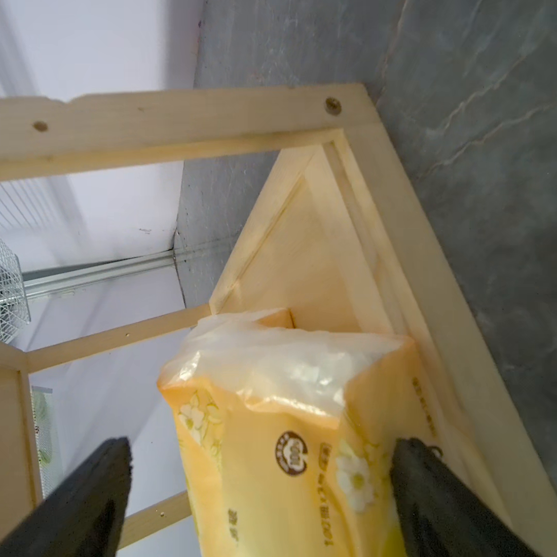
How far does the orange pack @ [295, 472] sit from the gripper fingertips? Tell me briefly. Distance from the fingertips to the orange pack @ [295, 472]: 1.3cm.
